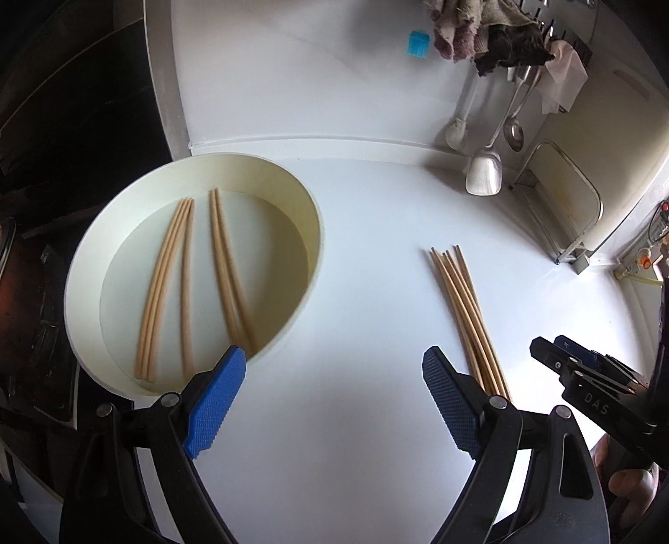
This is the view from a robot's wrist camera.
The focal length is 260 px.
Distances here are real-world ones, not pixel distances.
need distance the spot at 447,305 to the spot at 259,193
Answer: 27.2 centimeters
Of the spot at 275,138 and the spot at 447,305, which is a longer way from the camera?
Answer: It would be the spot at 275,138.
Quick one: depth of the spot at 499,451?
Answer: The depth is 4.7 centimeters.
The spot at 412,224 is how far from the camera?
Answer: Close to 35.5 centimeters.
